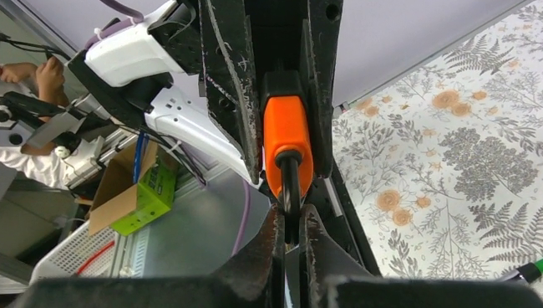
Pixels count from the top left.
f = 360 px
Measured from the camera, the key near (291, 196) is 13 centimetres away.
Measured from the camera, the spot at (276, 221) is 12 centimetres away.
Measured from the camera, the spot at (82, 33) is 68 centimetres away.
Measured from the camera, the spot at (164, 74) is 53 centimetres away.
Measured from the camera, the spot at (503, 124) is 53 centimetres away.
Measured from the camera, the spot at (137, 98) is 51 centimetres away.
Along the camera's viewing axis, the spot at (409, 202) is 54 centimetres out.
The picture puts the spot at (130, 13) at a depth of 37 centimetres.
